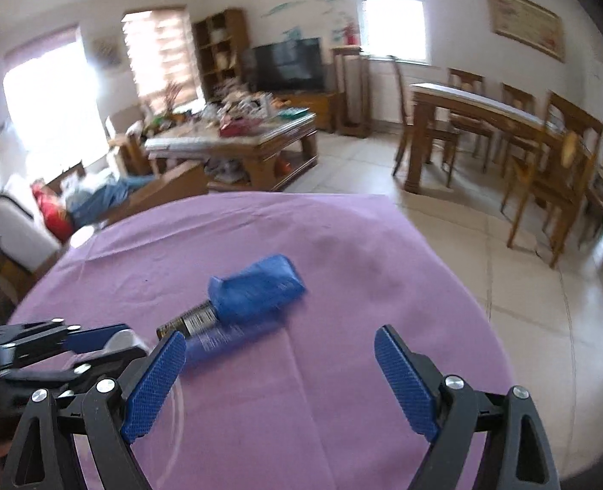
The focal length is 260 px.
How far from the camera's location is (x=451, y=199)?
5.463 feet

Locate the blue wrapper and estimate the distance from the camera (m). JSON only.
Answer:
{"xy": [256, 289], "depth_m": 0.212}

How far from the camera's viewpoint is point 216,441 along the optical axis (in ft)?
0.428

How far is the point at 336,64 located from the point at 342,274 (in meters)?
3.092

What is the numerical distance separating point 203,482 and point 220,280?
0.524 ft

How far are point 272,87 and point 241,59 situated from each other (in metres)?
0.710

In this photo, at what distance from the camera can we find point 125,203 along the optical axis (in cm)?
81.1

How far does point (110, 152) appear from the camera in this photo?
7.764 ft

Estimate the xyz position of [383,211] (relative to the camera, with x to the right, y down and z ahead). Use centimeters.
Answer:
(10.3, -4.3, 31.8)

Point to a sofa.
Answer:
(13, 223)

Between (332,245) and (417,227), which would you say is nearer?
(332,245)

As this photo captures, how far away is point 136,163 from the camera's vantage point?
2329 millimetres

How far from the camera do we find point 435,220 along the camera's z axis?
1.488m

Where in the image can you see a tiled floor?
[542,300]

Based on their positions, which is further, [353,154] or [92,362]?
[353,154]

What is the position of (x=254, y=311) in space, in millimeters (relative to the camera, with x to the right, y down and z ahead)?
(-37, 53, 205)

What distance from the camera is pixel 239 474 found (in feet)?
0.369

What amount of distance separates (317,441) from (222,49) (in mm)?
4445

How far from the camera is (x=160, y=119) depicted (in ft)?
8.947

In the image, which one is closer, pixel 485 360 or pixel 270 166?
pixel 485 360
